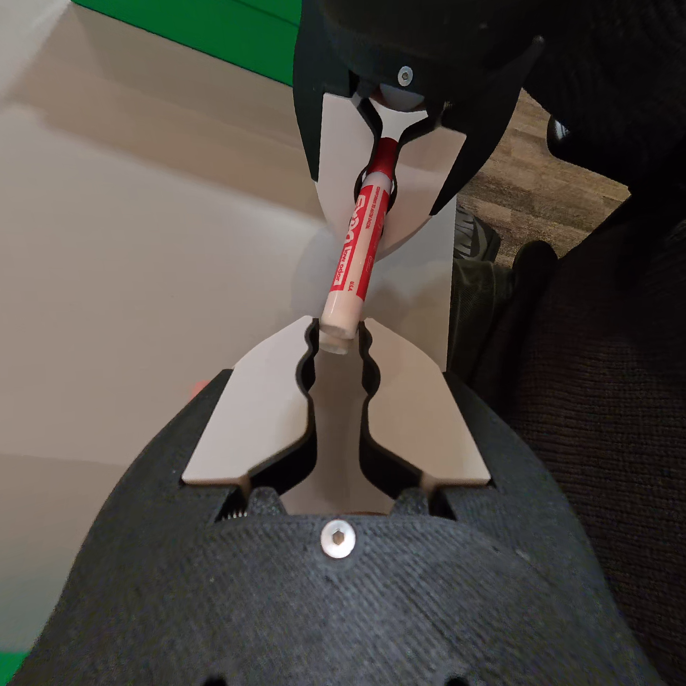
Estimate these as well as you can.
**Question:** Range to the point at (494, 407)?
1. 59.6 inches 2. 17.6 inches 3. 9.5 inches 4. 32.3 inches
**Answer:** 3. 9.5 inches

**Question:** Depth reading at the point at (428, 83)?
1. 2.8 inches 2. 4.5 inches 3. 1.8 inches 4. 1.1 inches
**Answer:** 2. 4.5 inches

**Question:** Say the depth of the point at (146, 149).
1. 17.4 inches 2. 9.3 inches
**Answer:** 2. 9.3 inches

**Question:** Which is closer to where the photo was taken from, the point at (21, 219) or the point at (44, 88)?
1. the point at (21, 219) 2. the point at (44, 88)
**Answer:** 1. the point at (21, 219)

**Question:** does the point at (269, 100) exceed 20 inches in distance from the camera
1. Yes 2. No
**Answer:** 2. No

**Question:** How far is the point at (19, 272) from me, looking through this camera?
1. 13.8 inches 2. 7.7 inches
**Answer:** 2. 7.7 inches

